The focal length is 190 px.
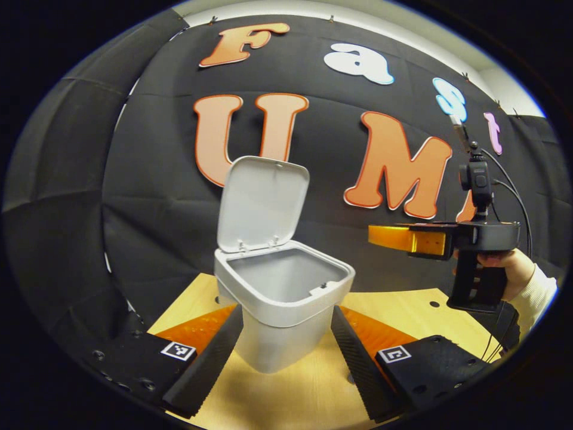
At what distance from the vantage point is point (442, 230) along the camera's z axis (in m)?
0.168

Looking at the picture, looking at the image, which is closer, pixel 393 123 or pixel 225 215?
pixel 225 215

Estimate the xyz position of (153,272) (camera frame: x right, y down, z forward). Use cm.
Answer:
(-54.4, 26.3, 60.7)

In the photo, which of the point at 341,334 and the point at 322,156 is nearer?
the point at 341,334

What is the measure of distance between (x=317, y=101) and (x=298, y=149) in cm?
19.0

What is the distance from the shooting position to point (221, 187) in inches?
23.03

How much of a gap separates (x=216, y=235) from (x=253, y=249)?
26.2cm

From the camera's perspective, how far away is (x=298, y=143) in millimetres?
524

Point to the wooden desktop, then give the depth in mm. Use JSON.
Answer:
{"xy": [418, 307], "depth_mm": 590}

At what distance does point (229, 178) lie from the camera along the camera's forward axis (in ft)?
1.091

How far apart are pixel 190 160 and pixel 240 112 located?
238mm

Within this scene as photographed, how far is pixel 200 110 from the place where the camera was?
496 mm

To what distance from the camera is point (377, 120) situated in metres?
0.475

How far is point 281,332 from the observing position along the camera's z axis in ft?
0.819

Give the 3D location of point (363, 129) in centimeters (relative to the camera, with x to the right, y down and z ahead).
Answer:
(23.6, -29.7, 49.8)

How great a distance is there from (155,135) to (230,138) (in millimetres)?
287

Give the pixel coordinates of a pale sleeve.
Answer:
[538, 295]

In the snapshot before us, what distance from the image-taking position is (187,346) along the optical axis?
6.9 centimetres

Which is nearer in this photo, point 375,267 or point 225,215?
point 225,215
